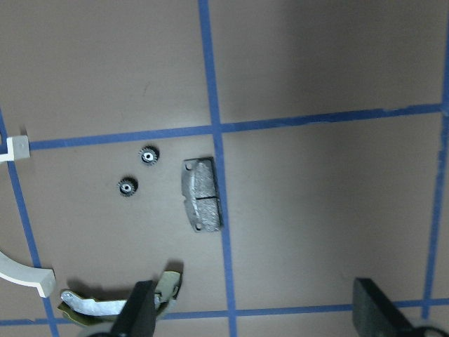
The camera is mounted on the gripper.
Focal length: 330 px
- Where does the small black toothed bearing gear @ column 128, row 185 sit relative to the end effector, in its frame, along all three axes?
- To get to the small black toothed bearing gear @ column 128, row 185: 0.125m left, 0.016m up and 0.211m forward.
